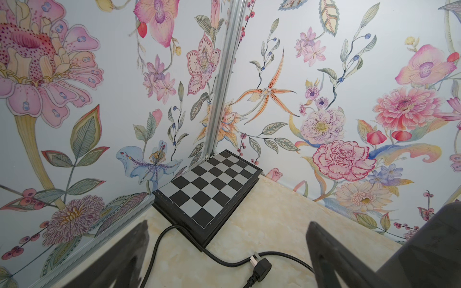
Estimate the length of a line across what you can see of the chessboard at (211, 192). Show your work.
Real size ≈ 16.1 cm
Opposite edges: (185, 172), (234, 210)
Apparent size = √((234 - 185)² + (210 - 172)²) = 62 px
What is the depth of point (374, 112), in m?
0.44
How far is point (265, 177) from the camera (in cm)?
59.1
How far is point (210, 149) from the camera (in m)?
0.66
